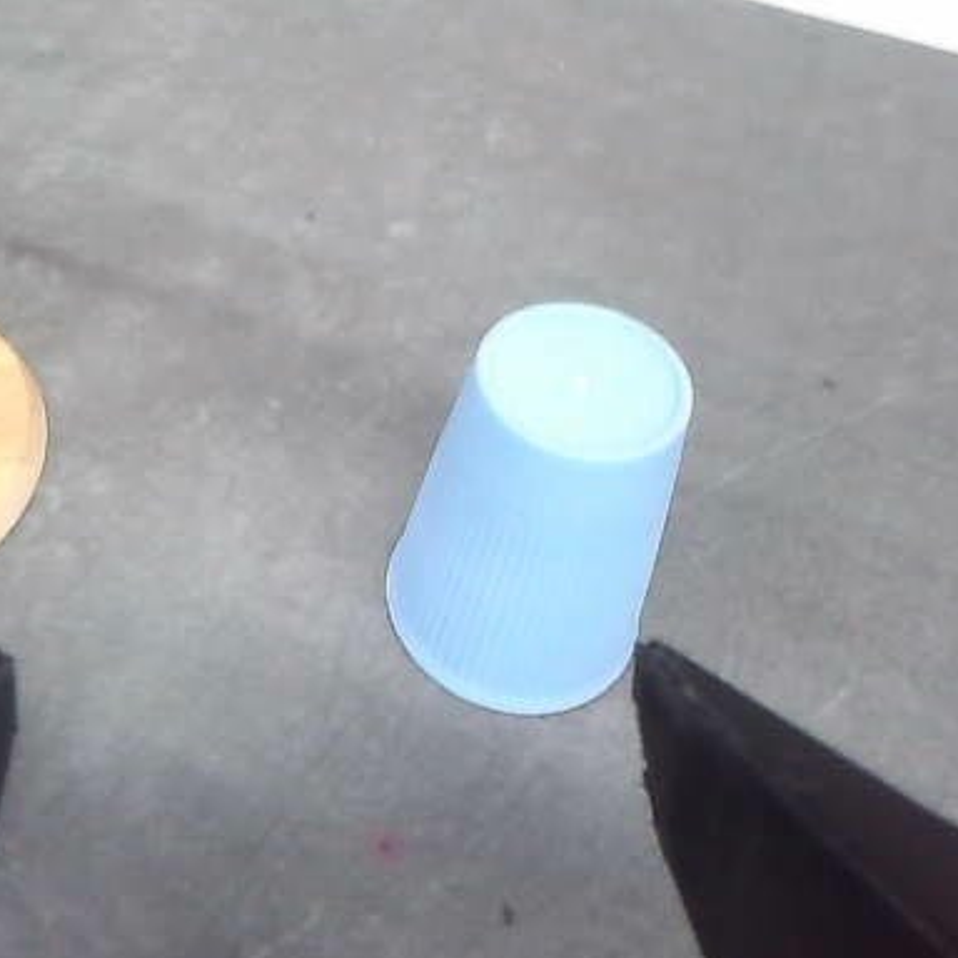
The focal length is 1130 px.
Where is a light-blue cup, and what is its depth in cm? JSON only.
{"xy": [530, 547], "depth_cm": 30.0}
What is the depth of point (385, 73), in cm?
57.4
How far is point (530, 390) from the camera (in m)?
0.290
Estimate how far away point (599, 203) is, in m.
0.516
